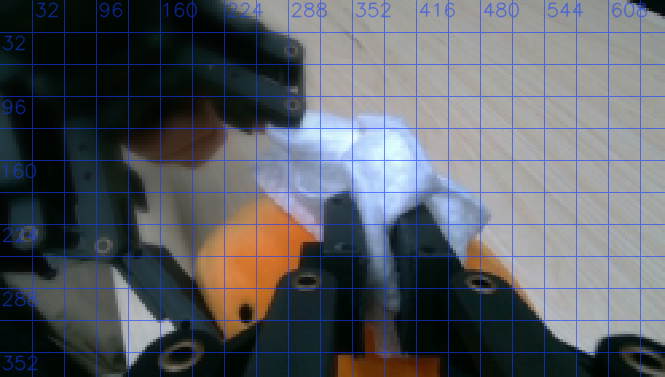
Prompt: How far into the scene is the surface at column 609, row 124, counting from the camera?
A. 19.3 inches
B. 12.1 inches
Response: B

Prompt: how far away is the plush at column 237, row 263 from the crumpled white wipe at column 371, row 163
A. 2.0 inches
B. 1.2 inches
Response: A

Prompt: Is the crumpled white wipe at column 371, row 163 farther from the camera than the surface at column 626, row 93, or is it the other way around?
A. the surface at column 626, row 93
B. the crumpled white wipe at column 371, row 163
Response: A

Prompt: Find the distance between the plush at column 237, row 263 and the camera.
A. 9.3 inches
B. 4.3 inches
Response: B

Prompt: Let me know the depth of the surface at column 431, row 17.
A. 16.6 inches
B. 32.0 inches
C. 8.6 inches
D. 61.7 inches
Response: A

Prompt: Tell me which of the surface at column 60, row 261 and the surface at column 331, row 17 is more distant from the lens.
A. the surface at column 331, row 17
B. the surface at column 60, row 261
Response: A

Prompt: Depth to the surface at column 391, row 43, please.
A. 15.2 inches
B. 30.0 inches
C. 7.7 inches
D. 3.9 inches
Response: A

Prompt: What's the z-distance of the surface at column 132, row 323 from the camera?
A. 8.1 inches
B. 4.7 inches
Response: A

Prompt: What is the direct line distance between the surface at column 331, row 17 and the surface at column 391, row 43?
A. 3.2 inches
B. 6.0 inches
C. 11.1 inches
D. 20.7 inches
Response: A

